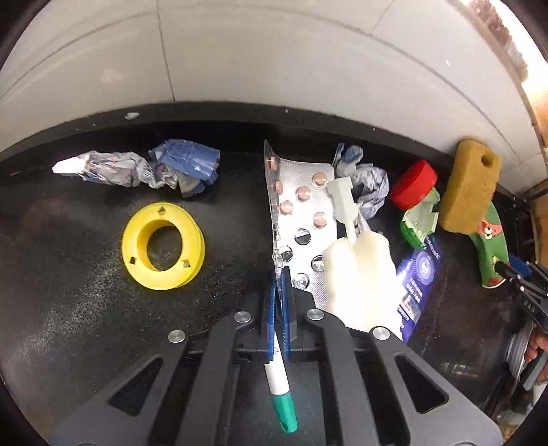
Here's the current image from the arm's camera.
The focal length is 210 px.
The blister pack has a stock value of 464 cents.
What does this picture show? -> A black gripper reaches over a dark surface scattered with small items, including a ring-shaped roll, a blister pack, a pen and crumpled wrappers.
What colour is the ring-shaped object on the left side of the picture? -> Yellow
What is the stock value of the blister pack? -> 464 cents
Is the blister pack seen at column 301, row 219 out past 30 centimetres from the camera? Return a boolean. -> false
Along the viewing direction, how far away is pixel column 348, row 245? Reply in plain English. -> It's about 13.2 centimetres away.
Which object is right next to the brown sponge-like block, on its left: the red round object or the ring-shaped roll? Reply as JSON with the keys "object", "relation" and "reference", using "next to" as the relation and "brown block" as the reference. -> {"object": "red round object", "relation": "next to", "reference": "brown block"}
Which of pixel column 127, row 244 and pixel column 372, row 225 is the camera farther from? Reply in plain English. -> Pixel column 372, row 225 is farther.
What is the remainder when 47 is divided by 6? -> 5
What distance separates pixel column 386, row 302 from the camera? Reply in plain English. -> The camera is 11.0 centimetres from pixel column 386, row 302.
